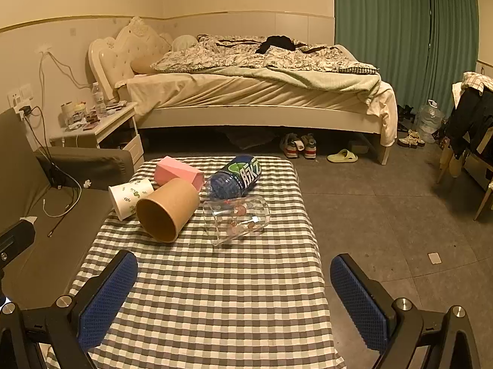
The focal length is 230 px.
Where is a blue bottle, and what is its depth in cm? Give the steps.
Location: (234, 180)
Edge pixels: (209, 199), (258, 162)
Span in the image = sqrt((258 - 209)**2 + (199 - 162)**2) = 61 px
Physical span ~ 12.2 cm
Depth = focal length * physical span / span in the image = 230 * 12.2 / 61 = 46.0 cm
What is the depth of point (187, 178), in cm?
45.2
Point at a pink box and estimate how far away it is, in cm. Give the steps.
Location: (169, 169)
Edge pixels: (155, 169), (204, 177)
Span in the image = sqrt((204 - 155)**2 + (177 - 169)**2) = 50 px
Physical span ~ 10.6 cm
Depth = focal length * physical span / span in the image = 230 * 10.6 / 50 = 48.8 cm
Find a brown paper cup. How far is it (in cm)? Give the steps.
Location: (167, 209)
Edge pixels: (153, 192), (185, 224)
Span in the image = sqrt((185 - 153)**2 + (224 - 192)**2) = 45 px
Physical span ~ 7.2 cm
Depth = focal length * physical span / span in the image = 230 * 7.2 / 45 = 36.8 cm
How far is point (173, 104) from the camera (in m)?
1.419
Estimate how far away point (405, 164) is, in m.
1.519
